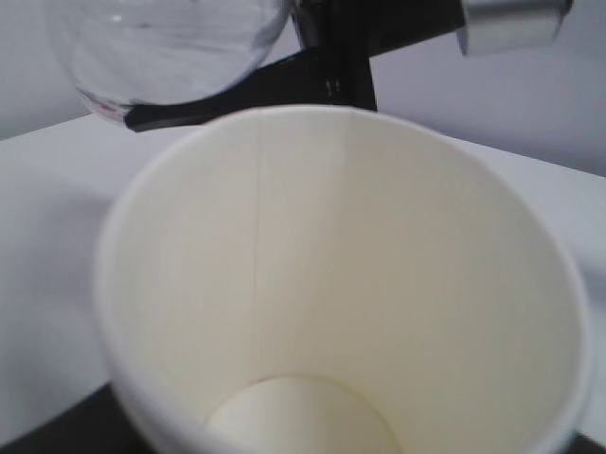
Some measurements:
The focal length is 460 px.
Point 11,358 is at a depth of 20.9 cm.
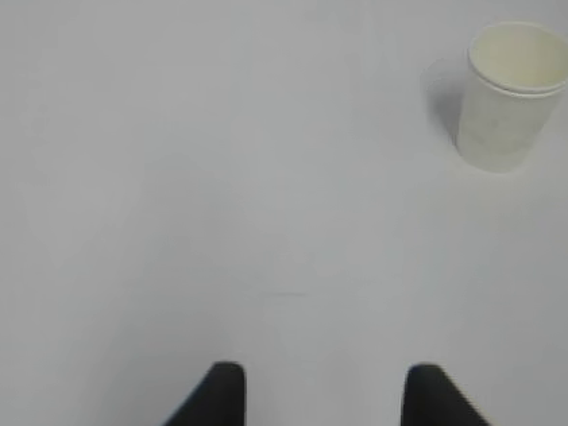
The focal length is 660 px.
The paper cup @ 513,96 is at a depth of 41.4 cm.
